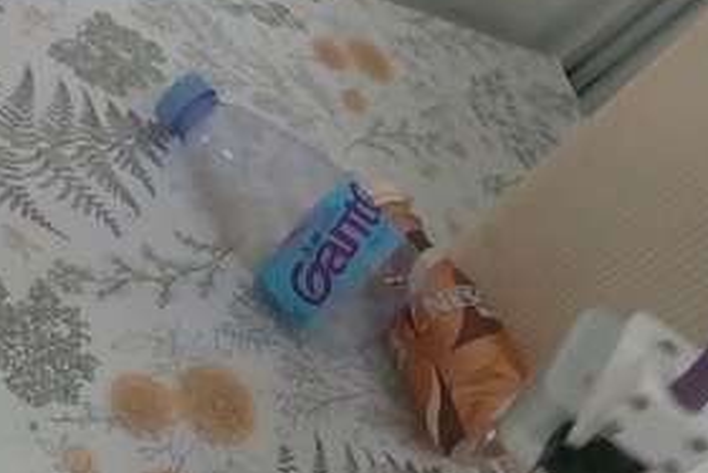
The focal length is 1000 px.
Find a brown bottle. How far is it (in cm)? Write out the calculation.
Position in the image: (463, 370)
Edges: (390, 343), (485, 295)
Span in pixels = √((485 - 390)² + (343 - 295)²) = 106 px
Real span ≈ 5.4 cm
Depth = focal length · real span / span in pixels = 1000 · 5.4 / 106 = 50.9 cm
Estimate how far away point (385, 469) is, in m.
0.490
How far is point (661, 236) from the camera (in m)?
0.467
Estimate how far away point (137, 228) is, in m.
0.481
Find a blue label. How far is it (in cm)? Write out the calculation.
Position in the image: (345, 236)
Edges: (276, 305), (376, 205)
Span in pixels = √((376 - 276)² + (305 - 205)²) = 141 px
Real span ≈ 6.9 cm
Depth = focal length · real span / span in pixels = 1000 · 6.9 / 141 = 48.9 cm
